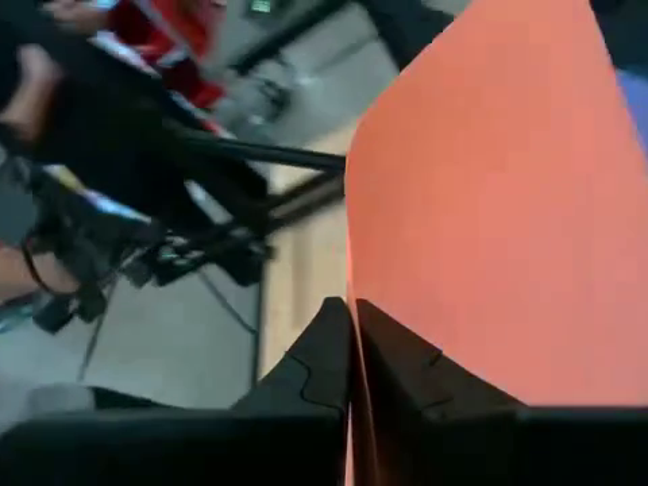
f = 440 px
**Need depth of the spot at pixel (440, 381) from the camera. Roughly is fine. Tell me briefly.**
About 6 centimeters.

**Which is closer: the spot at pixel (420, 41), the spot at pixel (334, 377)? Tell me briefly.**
The spot at pixel (334, 377), by the look of it.

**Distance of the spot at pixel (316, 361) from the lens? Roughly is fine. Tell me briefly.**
Estimated at 7 centimeters.

